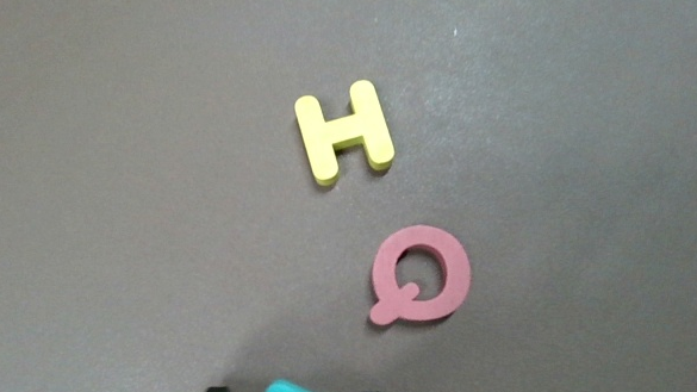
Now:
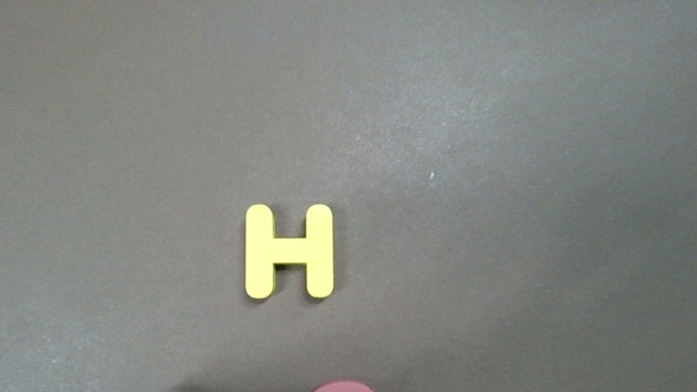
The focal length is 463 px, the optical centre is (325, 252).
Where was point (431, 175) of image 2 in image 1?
[455, 32]
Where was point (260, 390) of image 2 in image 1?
[352, 268]
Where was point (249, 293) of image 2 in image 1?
[317, 179]
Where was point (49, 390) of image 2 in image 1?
[157, 319]
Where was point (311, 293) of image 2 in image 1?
[375, 162]
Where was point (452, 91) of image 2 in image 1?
out of view
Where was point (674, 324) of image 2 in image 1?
out of view
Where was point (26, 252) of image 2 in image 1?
[105, 202]
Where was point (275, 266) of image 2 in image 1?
[335, 149]
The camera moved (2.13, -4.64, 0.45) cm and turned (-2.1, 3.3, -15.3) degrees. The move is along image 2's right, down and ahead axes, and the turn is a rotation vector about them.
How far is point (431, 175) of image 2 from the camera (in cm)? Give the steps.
Match in image 1: (455, 32)
Lens distortion: small
Corrected for the turn = (455, 32) rotated by (2.1, -3.3, 15.3) degrees = (484, 54)
Shift in y = 54 - 175 = -121 px
Pixels from centre = 54 - 252 = -198 px
Depth = (focal length * move down - pixels from centre * move ahead) / shift = (463 * (-4.64) - (-198) * 0.45) / (-121) = (-2148.32 - (-89.1)) / (-121) = -2059.22 / (-121) = 17.0 cm
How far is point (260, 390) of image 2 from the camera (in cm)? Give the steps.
Match in image 1: (352, 268)
Lens distortion: small
Corrected for the turn = (352, 268) rotated by (2.1, -3.3, 15.3) degrees = (323, 254)
Shift in y = 254 - 390 = -136 px
Pixels from centre = 254 - 252 = 2 px
Depth = (focal length * move down - pixels from centre * move ahead) / shift = (463 * (-4.64) - 2 * 0.45) / (-136) = (-2148.32 - 0.9) / (-136) = -2149.22 / (-136) = 15.8 cm
